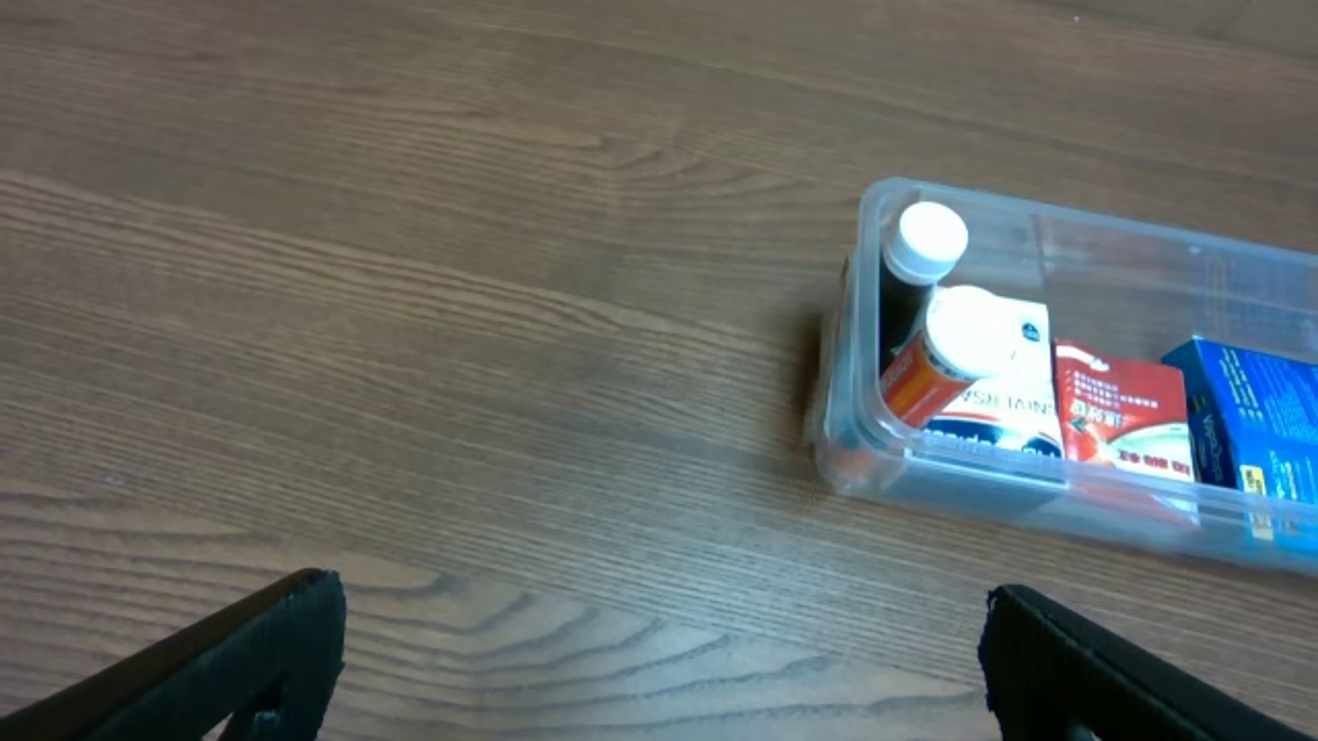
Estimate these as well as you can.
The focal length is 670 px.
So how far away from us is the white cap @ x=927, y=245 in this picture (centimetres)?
27.3
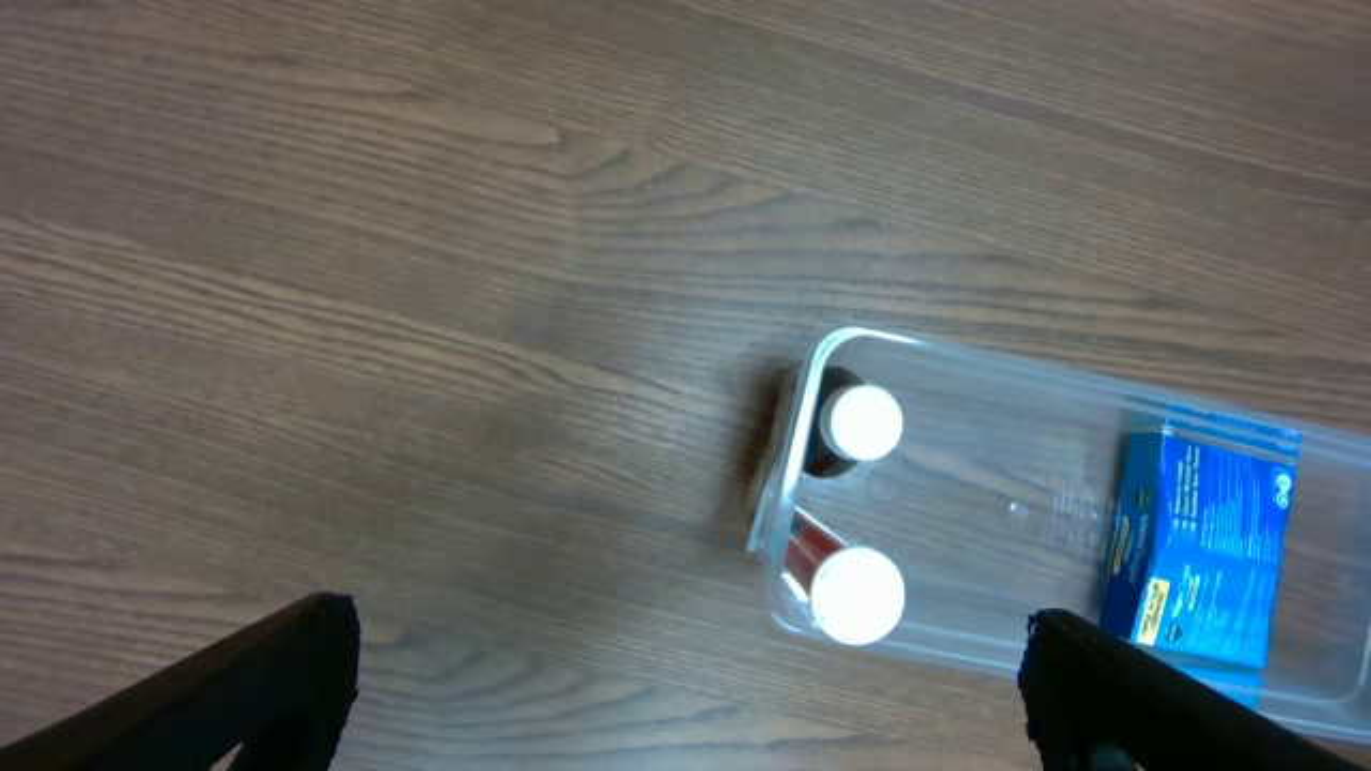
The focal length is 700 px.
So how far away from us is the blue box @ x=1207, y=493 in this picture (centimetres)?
36.7
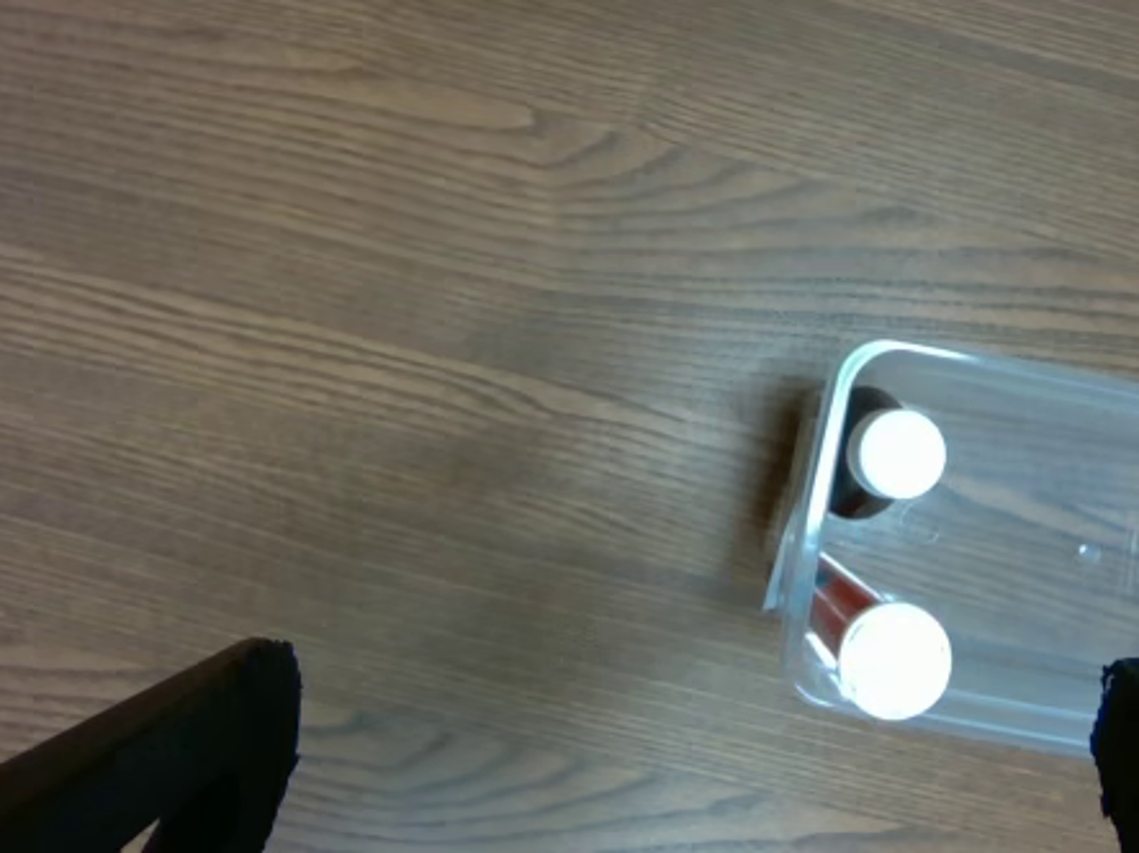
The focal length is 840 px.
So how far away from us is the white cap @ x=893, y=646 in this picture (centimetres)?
24.6
